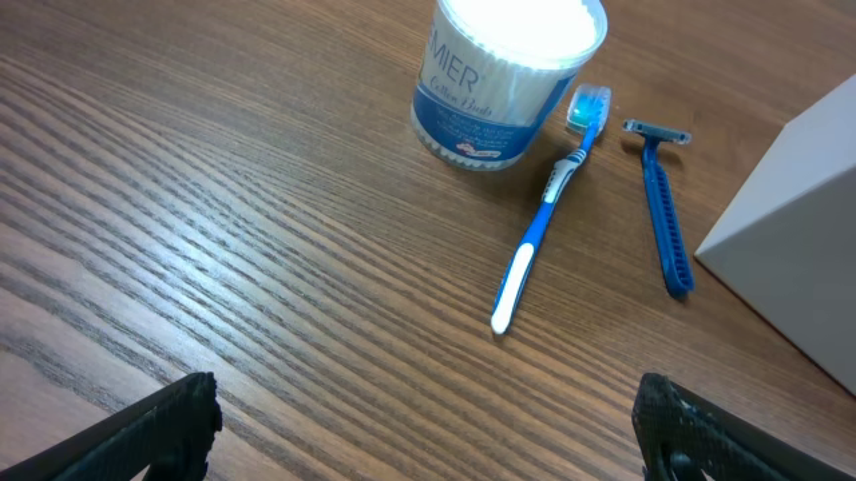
From the viewpoint of this photo, the blue toothbrush near column 590, row 102 is 282 mm away.
Expressed in the hand's own frame, the displacement to the blue razor near column 656, row 134 is 143 mm right, 13 mm up and 204 mm forward.
Relative to the end effector, the blue toothbrush near column 590, row 102 falls on the right.
